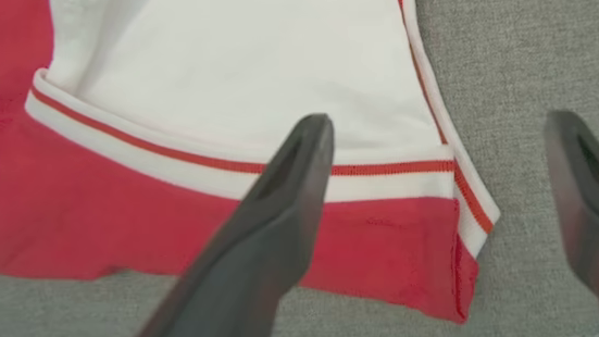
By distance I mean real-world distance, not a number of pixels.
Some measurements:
Q: Let me check the distance from the point at (568, 94) to the point at (363, 313). Roughly is fine.
A: 4 in
Q: Let me check the distance from the point at (129, 249) to the point at (364, 192). Roughly is fine.
A: 4 in
Q: How far off is the point at (527, 97) from the point at (16, 321)? Roughly is fine.
A: 9 in
Q: The point at (364, 192) or the point at (16, 321): which one is nearer the camera?
A: The point at (364, 192)
Q: Depth of the point at (129, 249) from the viewer? Roughly is fine.
A: 8 in
